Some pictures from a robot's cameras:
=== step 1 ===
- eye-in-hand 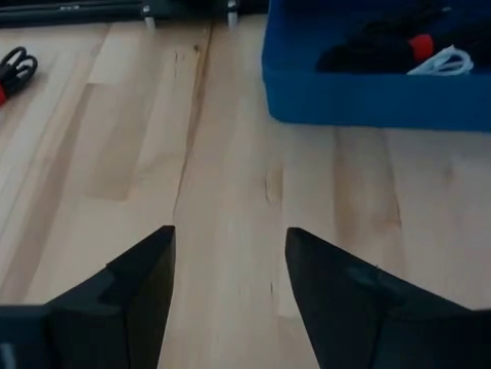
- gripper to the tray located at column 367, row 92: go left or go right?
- Right.
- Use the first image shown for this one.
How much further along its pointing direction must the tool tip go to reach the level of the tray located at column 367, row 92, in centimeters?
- 18.2 cm.
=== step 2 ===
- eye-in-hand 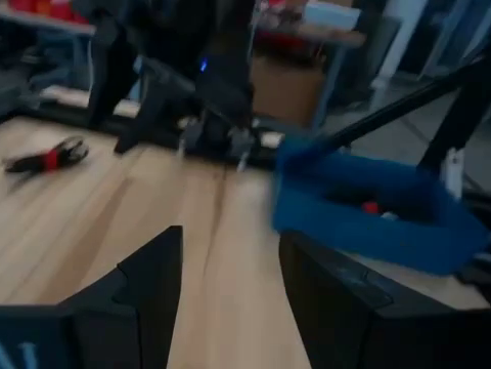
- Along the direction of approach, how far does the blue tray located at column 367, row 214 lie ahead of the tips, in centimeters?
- 26.0 cm.
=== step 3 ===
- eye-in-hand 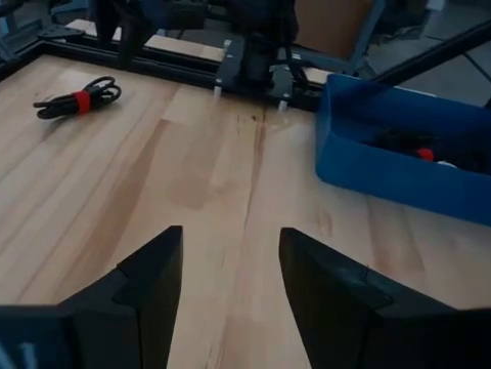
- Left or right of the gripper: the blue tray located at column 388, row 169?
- Right.
